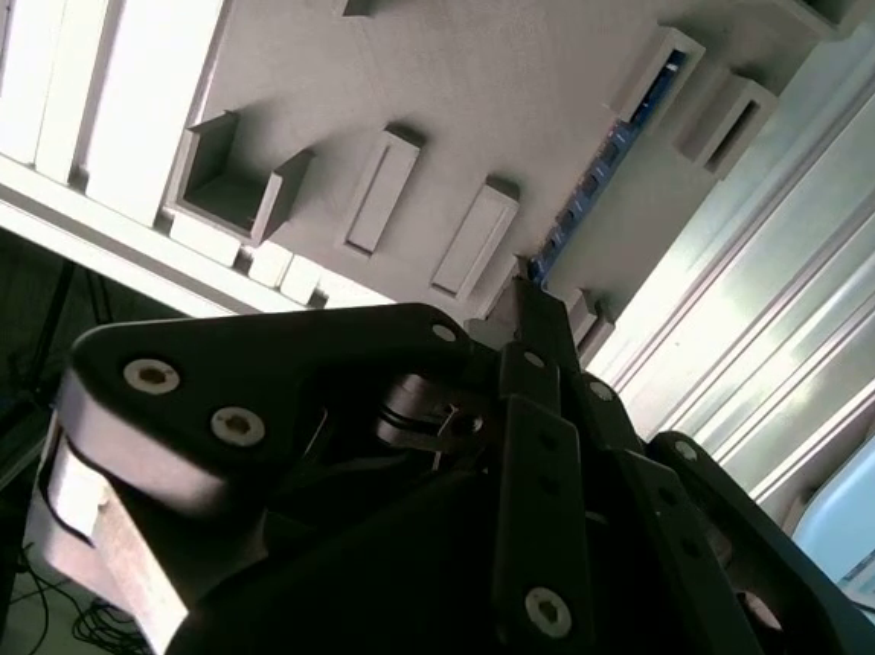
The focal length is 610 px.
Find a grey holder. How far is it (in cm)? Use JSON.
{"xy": [246, 206], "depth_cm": 25.4}
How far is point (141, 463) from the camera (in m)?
0.07
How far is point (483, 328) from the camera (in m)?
0.14
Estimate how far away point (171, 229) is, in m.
0.29
